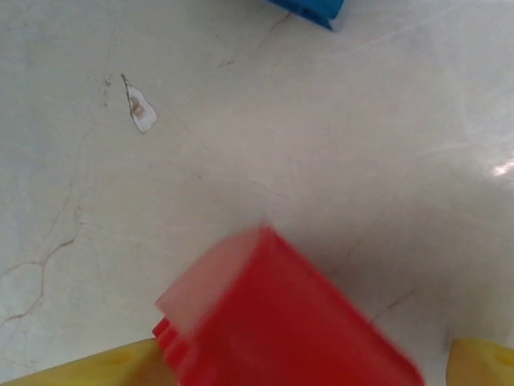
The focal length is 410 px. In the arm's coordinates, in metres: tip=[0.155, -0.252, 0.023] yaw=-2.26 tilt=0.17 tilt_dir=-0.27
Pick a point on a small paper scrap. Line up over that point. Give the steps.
Small paper scrap: at (139, 109)
Going straight down, the gripper lands at: (311, 361)
Gap right in the picture ≈ -0.036 m
Gap up in the picture ≈ 0.055 m
Picture right, in the arm's axes = (cos(yaw), sin(yaw)) = (cos(-2.26), sin(-2.26)) = (-0.636, -0.772)
Picture up, in the arm's axes = (-sin(yaw), cos(yaw)) = (0.772, -0.636)
Move = gap right × picture right + gap up × picture up = -0.036 × (-0.636, -0.772) + 0.055 × (0.772, -0.636) = (0.065, -0.007) m
New position = tip + move = (0.155, -0.252) + (0.065, -0.007) = (0.220, -0.259) m
Length of the move = √(0.065² + (-0.007)²) = 0.065 m
Lined up before moving (within 0.02 m)? 0.065 ≥ 0.02, so no
